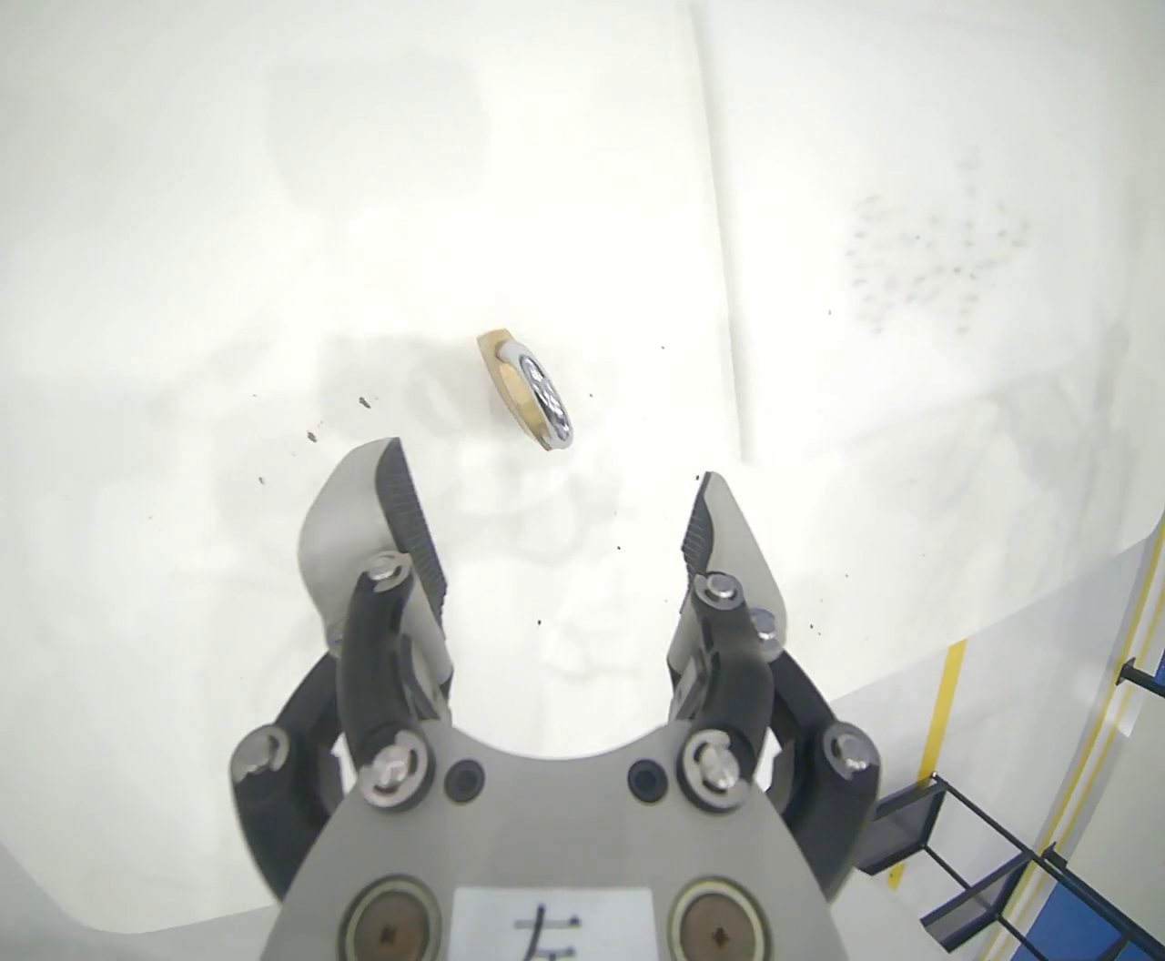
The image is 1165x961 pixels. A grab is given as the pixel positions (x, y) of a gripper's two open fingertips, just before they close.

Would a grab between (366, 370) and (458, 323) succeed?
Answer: No

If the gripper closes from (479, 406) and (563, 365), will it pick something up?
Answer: Yes

